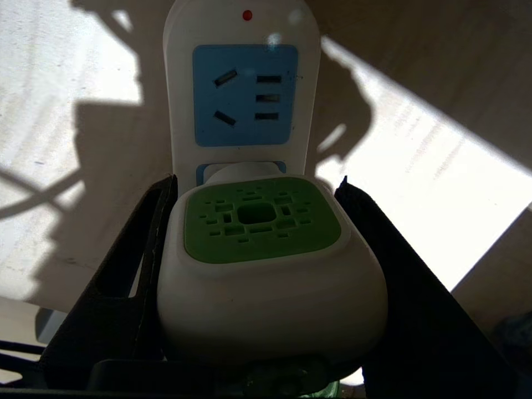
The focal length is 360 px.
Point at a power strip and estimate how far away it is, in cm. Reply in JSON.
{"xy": [240, 43], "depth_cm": 10.8}
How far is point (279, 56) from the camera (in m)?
0.111
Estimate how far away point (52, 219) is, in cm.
17.8
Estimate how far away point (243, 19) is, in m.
0.105
